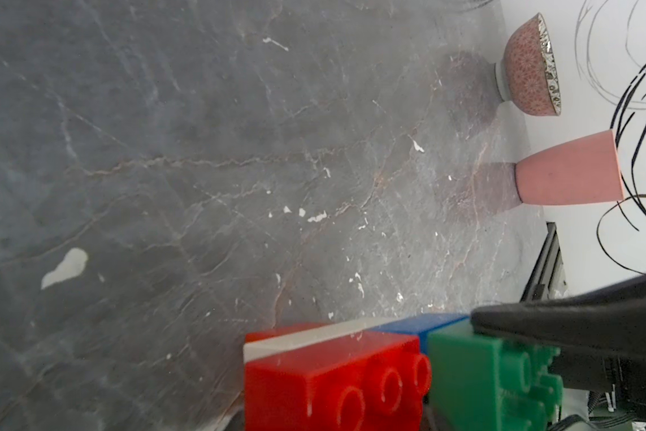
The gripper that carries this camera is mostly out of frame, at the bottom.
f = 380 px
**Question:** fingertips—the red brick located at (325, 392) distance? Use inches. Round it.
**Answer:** About 1 in

